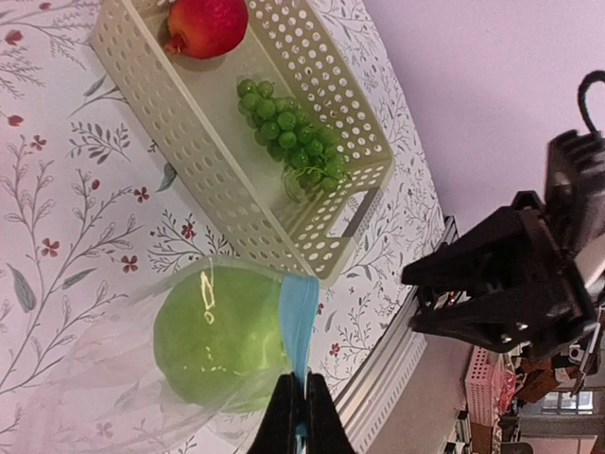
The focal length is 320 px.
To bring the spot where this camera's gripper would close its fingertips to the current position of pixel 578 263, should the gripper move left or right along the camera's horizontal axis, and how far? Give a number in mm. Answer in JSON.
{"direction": "right", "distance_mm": 158}

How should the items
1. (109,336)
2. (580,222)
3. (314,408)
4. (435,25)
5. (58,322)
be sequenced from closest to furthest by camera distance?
(314,408), (580,222), (58,322), (109,336), (435,25)

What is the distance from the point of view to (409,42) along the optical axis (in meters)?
0.629

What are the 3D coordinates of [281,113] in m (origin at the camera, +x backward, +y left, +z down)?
(-0.309, 0.018, -0.109)

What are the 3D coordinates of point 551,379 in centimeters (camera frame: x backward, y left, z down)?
(-295.2, -326.5, 203.4)

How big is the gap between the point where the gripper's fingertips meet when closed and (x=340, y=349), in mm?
309

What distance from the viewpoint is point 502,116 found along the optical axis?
0.586 m

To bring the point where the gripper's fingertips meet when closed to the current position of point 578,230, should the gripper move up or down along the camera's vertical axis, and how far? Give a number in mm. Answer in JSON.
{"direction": "up", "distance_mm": 47}

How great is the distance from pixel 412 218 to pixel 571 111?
1.420ft

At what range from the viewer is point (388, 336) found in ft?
1.533

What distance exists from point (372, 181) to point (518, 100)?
48.7 centimetres

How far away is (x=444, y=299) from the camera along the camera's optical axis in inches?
24.05

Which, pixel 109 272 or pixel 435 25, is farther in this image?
pixel 435 25

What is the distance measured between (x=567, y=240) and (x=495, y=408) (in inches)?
36.96

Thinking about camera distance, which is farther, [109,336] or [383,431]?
[383,431]

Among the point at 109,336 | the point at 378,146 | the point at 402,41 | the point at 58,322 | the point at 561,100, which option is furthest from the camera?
the point at 402,41

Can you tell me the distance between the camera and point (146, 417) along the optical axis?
203 millimetres

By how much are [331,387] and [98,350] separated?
0.273m

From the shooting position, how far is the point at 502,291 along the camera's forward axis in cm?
14.5

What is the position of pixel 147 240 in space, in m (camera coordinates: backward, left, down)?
(-0.232, 0.118, 0.014)

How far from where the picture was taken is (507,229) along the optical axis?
163mm

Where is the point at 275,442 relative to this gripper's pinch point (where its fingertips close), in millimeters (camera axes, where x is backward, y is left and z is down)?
(35, 6, -4)

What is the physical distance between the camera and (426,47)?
613 millimetres

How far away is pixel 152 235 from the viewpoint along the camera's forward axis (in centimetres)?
23.5

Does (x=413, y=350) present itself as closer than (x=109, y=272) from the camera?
No

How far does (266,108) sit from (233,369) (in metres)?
0.240

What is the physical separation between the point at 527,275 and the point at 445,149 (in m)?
0.603
